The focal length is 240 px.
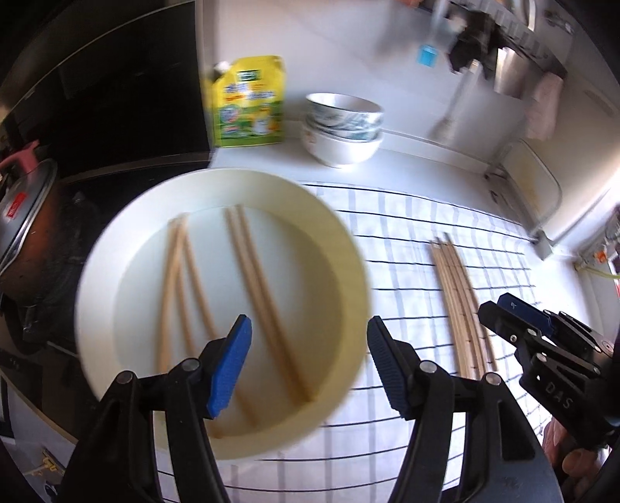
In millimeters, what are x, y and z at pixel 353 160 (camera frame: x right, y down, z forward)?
(71, -160, 356)

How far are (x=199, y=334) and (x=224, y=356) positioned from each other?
0.15 meters

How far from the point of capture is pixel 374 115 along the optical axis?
28.5cm

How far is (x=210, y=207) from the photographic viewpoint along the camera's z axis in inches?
10.99

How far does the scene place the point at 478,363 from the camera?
0.781 feet

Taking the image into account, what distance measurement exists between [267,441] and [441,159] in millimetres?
607

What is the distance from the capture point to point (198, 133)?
0.34 metres

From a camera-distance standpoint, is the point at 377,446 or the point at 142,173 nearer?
the point at 377,446

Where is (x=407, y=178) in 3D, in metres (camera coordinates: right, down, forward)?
(0.190, -0.156, 0.413)

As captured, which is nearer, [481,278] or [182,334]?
[182,334]

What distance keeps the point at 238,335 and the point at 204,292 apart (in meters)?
0.15

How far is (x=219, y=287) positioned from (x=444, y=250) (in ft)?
1.05

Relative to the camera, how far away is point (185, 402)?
0.05 metres

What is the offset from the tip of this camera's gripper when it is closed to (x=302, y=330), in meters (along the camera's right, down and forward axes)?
(-0.007, 0.034, 0.093)

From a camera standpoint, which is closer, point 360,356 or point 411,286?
point 360,356

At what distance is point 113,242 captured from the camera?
199mm

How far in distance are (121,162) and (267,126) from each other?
31.7cm

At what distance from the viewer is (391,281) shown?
0.950ft

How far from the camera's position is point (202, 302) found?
222mm

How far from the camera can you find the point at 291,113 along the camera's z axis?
15.25 inches

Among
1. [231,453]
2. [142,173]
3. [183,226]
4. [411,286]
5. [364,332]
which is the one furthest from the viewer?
[142,173]

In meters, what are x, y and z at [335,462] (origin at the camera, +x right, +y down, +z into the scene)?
(0.026, 0.206, 0.173)

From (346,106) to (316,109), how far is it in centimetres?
8.8

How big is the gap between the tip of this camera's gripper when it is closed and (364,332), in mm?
73

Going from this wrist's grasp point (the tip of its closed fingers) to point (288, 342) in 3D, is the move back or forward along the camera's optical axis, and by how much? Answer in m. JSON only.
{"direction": "forward", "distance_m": 0.085}

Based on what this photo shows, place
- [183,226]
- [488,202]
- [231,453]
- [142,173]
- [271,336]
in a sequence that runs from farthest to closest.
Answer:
[488,202] → [142,173] → [183,226] → [271,336] → [231,453]

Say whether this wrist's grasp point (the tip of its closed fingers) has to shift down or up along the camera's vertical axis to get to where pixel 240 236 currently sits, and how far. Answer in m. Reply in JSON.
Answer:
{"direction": "up", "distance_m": 0.061}
